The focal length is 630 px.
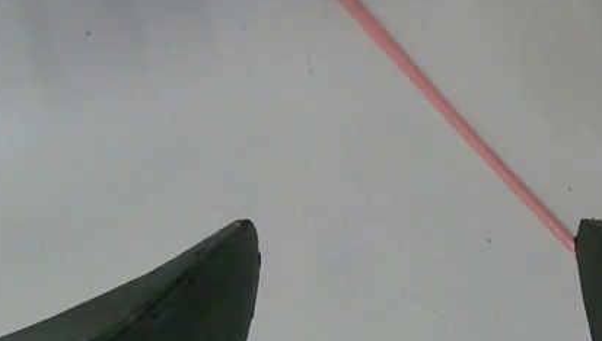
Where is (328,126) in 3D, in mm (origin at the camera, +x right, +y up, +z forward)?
(10, 15, 211)

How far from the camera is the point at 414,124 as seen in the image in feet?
0.70

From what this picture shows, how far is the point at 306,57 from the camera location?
0.21 m

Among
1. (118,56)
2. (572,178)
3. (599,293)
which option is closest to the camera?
(599,293)

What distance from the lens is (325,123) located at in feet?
0.69

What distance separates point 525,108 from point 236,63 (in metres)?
0.10

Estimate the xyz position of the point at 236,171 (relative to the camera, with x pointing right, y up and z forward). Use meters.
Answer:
(-0.019, 0.000, 0.208)

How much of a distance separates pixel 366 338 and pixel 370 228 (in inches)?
1.53

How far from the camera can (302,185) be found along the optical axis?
0.694 ft

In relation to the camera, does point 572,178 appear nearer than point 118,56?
No

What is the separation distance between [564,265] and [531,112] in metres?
0.06

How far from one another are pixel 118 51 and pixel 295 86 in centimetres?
5.3

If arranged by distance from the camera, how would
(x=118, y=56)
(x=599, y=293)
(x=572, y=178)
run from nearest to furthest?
(x=599, y=293), (x=118, y=56), (x=572, y=178)

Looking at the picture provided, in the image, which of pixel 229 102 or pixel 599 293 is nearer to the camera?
pixel 599 293

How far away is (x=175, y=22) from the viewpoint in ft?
0.67

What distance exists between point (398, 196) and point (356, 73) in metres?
0.04

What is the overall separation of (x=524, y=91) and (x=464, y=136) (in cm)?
2.9

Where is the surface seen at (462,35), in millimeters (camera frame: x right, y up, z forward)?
(57, 48, 215)

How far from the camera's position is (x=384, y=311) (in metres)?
0.22

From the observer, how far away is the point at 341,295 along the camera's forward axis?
0.22 metres

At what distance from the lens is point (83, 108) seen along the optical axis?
20.2 cm

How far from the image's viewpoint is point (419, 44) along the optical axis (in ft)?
0.70
